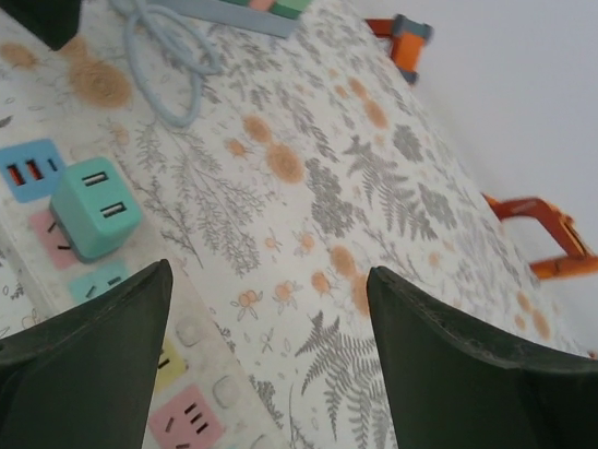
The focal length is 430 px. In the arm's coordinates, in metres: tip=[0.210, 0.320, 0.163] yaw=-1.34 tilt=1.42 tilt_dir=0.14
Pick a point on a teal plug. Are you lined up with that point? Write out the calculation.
Teal plug: pixel (95, 210)
Where the gripper would land, going straight down: (133, 356)
Error right in the image ≈ -0.050 m
Error up in the image ≈ 0.048 m
Image right, in the arm's axes = (cos(yaw), sin(yaw)) = (cos(-1.34), sin(-1.34)) = (0.229, -0.973)
Image up, in the arm's axes = (-sin(yaw), cos(yaw)) = (0.973, 0.229)
Move = error right × image right + error up × image up = -0.050 × (0.229, -0.973) + 0.048 × (0.973, 0.229) = (0.035, 0.060) m
Goal = tip + move = (0.210, 0.320) + (0.035, 0.060) = (0.245, 0.380) m
Distance to move = √(0.035² + 0.060²) = 0.069 m
Lined up (within 0.02 m)? 0.069 ≥ 0.02, so no
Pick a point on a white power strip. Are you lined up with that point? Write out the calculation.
White power strip: pixel (231, 444)
Where the gripper would land, going straight down: (133, 356)
Error right in the image ≈ 0.057 m
Error up in the image ≈ -0.047 m
Image right, in the arm's axes = (cos(yaw), sin(yaw)) = (cos(-1.34), sin(-1.34)) = (0.229, -0.973)
Image up, in the arm's axes = (-sin(yaw), cos(yaw)) = (0.973, 0.229)
Move = error right × image right + error up × image up = 0.057 × (0.229, -0.973) + (-0.047) × (0.973, 0.229) = (-0.033, -0.066) m
Goal = tip + move = (0.210, 0.320) + (-0.033, -0.066) = (0.177, 0.254) m
Distance to move = √((-0.033)² + (-0.066)²) = 0.074 m
Lined up (within 0.02 m)? 0.074 ≥ 0.02, so no
